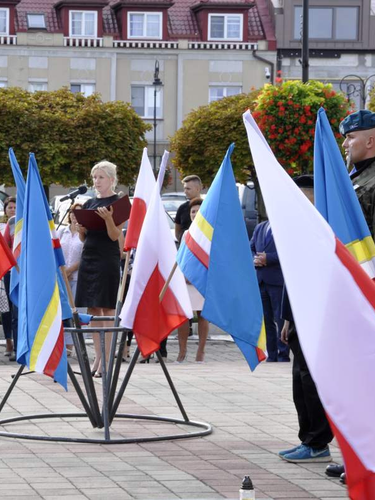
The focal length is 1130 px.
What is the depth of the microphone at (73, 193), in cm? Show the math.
Edges: (58, 201), (88, 188)
Actual size across the line of sight ≈ 34.1 cm
Size in the image = √((88 − 58)² + (201 − 188)²) = 33 px
Depth = focal length × actual size / size in the image = 1130 × 34.1 / 33 = 1167.7 cm
